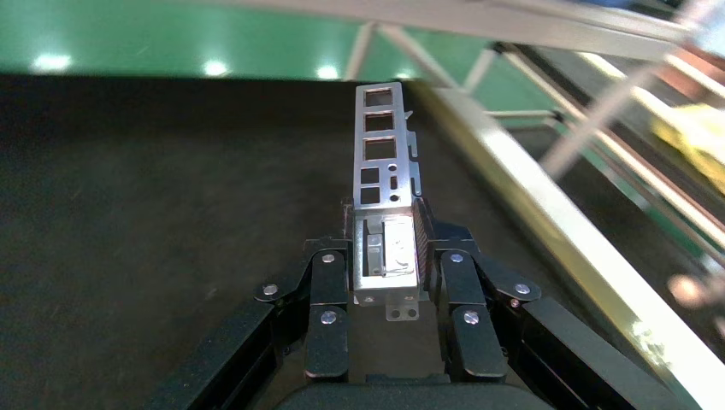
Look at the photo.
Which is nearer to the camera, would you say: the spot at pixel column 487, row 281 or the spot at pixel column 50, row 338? spot at pixel column 487, row 281
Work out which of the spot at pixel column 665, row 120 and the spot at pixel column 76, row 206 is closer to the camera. spot at pixel column 76, row 206
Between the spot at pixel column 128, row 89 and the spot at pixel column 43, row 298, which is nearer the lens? spot at pixel column 43, row 298
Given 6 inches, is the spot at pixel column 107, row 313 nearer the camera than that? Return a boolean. False
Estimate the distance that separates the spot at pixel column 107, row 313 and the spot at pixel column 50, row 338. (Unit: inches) 1.1
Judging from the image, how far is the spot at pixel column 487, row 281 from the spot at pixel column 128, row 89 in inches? 14.1
